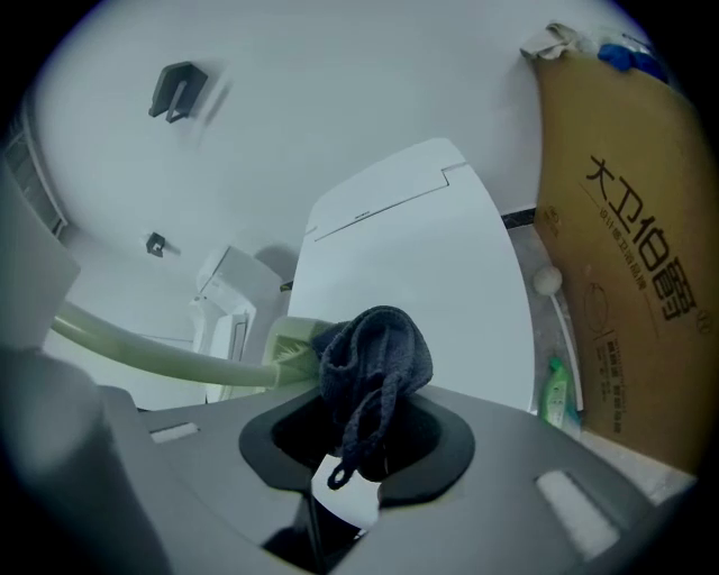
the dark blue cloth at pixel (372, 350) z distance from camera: 8.8 centimetres
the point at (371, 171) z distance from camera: 36.1 centimetres
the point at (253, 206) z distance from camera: 61.0 centimetres
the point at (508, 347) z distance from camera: 12.6 centimetres
